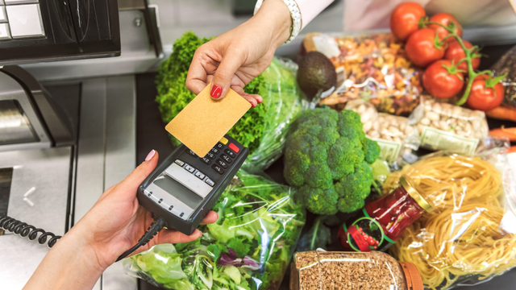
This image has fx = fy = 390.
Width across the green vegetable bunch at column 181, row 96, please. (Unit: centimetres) 17.0 cm.
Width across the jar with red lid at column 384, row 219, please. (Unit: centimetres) 6.5 cm.
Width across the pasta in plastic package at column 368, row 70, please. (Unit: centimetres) 16.9 cm.
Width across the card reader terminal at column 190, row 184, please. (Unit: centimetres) 8.0 cm.
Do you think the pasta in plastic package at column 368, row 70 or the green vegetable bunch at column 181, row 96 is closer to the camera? The green vegetable bunch.
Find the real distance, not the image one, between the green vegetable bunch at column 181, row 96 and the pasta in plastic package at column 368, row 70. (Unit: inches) 13.5 in.
